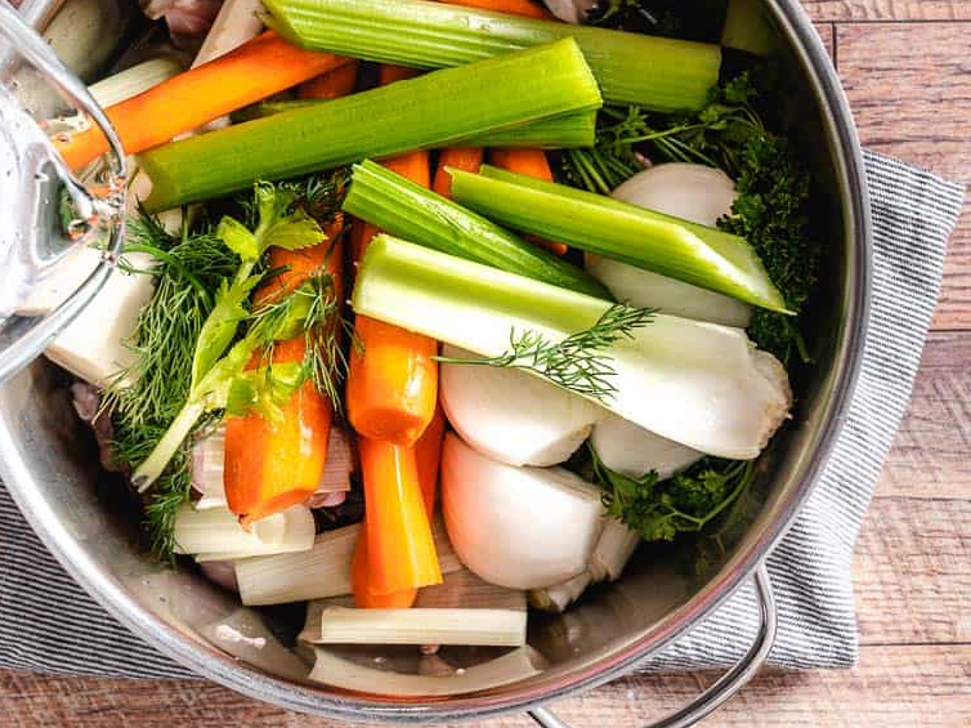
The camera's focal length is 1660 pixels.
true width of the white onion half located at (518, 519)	59 millimeters.
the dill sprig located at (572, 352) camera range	569 millimeters.
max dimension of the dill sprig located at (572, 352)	74 millimeters.
